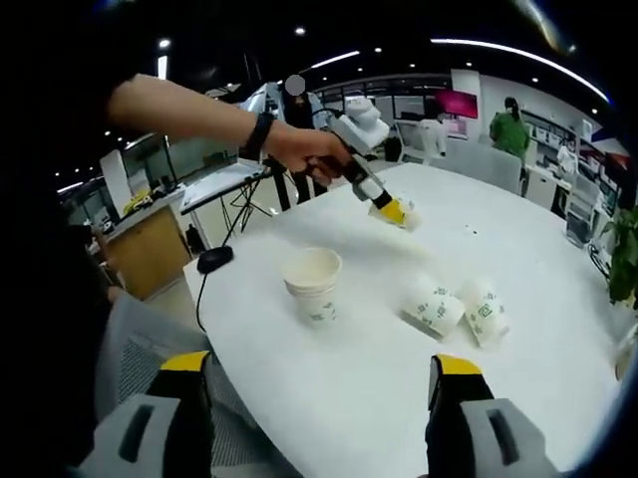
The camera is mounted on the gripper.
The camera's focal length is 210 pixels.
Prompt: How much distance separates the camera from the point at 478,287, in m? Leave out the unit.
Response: 0.23

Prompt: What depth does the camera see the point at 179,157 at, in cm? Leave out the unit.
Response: 428

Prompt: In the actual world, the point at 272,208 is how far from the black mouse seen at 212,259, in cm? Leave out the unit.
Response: 206

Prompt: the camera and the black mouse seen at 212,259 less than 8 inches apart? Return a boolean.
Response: false

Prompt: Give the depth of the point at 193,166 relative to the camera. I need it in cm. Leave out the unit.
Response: 464

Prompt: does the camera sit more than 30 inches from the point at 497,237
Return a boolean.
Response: false

